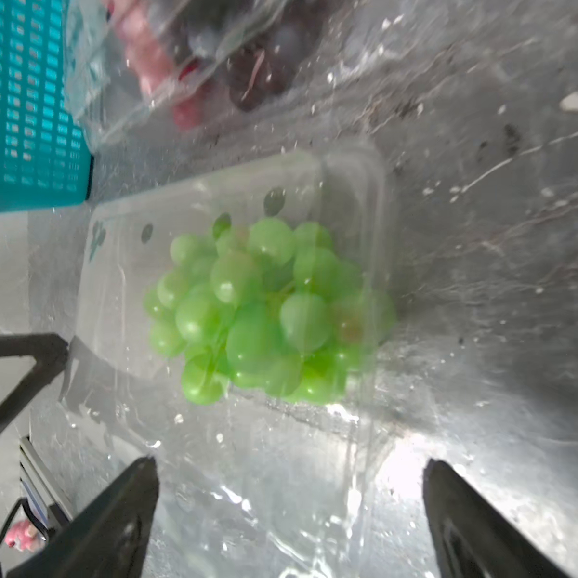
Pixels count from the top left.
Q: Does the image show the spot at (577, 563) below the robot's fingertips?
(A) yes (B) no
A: A
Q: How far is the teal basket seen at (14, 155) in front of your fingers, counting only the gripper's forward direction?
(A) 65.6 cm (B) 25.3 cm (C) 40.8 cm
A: B
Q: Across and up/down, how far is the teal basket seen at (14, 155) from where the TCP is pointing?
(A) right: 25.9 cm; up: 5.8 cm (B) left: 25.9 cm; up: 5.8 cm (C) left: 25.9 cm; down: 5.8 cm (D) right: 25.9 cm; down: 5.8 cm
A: B
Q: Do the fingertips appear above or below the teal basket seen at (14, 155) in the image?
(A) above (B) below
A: B
